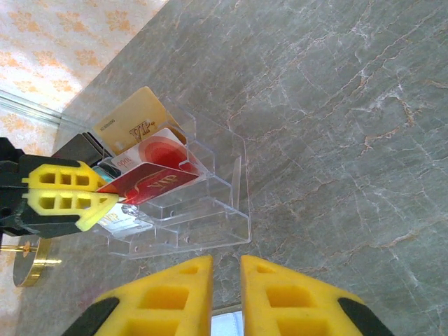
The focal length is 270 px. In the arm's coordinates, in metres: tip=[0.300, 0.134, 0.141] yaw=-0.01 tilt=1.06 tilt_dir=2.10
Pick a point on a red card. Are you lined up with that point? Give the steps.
Red card: pixel (151, 184)
Going straight down, the gripper lands at: (357, 272)
Offset right in the image ≈ -0.122 m
Offset up in the image ≈ 0.069 m
Image right, in the arm's axes = (cos(yaw), sin(yaw)) = (cos(-0.01), sin(-0.01)) = (1.000, -0.010)
Image up, in the arm's axes = (-sin(yaw), cos(yaw)) = (0.010, 1.000)
Move = offset right · image right + offset up · image up = -0.122 · (1.000, -0.010) + 0.069 · (0.010, 1.000) = (-0.121, 0.070) m
Goal = tip + move = (0.300, 0.134) + (-0.121, 0.070) = (0.179, 0.204) m
Length of the move = √((-0.121)² + 0.070²) = 0.140 m
Lined up (within 0.02 m)? 0.140 ≥ 0.02, so no
